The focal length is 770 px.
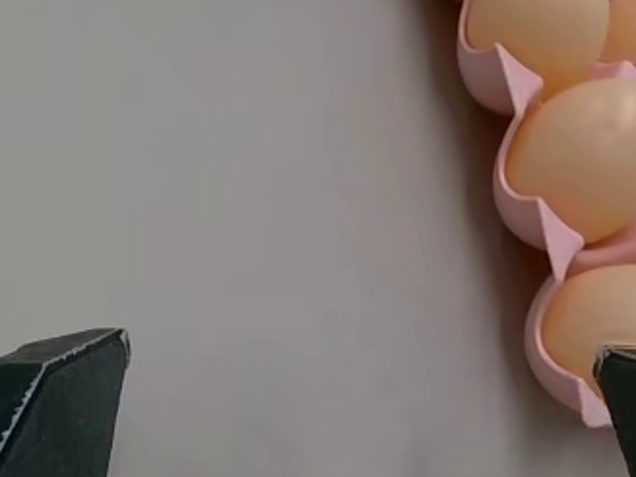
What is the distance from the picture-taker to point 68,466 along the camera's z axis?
0.077 m

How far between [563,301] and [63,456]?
5.64 inches

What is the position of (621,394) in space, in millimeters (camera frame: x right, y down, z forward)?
(39, 20, 97)

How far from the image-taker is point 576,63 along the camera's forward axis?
213 mm

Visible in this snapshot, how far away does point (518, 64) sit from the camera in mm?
209

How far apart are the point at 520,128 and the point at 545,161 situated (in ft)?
0.042

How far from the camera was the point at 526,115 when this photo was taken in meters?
0.208

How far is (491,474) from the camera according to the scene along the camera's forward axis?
0.179 meters

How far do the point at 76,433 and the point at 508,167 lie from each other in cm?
15.3

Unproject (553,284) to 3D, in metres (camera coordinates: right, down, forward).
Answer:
(0.059, 0.012, 0.193)

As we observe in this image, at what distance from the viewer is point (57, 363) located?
76 millimetres

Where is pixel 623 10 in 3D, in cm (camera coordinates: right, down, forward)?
(9.3, -6.9, 24.0)

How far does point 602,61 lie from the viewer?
23.9cm

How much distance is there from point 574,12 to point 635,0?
0.137 ft

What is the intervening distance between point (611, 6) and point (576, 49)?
42 mm

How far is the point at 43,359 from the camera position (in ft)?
0.248

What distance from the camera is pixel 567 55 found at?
0.211m
